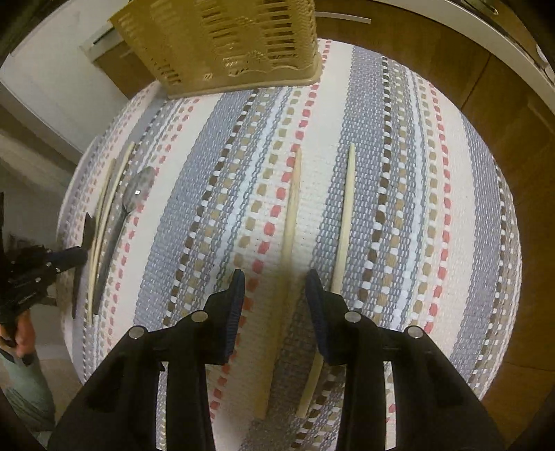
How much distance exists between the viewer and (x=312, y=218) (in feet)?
0.45

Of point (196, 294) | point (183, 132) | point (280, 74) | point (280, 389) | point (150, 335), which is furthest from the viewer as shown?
point (183, 132)

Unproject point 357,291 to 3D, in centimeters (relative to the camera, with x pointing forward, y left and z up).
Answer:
(12.1, -5.1, -4.1)

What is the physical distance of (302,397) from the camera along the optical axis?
10.7 cm

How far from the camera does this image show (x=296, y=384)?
0.11 metres

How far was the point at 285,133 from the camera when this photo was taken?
160mm

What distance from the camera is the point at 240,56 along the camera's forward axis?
146 millimetres

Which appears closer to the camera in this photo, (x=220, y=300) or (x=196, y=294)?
(x=220, y=300)

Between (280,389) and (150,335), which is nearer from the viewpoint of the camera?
(150,335)

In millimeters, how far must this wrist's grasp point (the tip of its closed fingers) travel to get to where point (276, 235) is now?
32

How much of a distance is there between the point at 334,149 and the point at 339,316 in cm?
11.7

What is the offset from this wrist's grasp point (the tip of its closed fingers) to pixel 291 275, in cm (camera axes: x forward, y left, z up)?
(0.3, -0.9, 0.6)

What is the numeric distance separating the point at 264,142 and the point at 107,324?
23.2 centimetres

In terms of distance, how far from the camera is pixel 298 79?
0.550 feet

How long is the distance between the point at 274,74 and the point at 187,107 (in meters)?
0.10

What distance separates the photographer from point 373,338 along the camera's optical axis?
0.217 feet

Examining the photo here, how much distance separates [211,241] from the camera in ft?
0.48

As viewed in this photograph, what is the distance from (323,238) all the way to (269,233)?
35 millimetres

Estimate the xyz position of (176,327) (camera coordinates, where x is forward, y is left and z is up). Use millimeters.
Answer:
(69, 38, -39)

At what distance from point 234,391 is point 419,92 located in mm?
309

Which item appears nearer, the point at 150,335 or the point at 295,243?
the point at 150,335

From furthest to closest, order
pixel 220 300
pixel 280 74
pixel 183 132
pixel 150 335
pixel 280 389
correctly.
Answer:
1. pixel 183 132
2. pixel 280 74
3. pixel 280 389
4. pixel 220 300
5. pixel 150 335

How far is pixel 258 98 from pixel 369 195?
5.31 inches

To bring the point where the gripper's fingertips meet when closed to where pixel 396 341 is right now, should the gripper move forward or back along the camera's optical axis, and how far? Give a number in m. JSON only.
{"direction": "back", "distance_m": 0.063}

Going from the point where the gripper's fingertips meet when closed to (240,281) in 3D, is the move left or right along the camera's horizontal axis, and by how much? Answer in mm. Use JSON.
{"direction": "left", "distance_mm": 20}

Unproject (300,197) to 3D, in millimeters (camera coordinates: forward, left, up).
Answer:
(143, -17, 19)

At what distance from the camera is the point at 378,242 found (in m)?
0.13
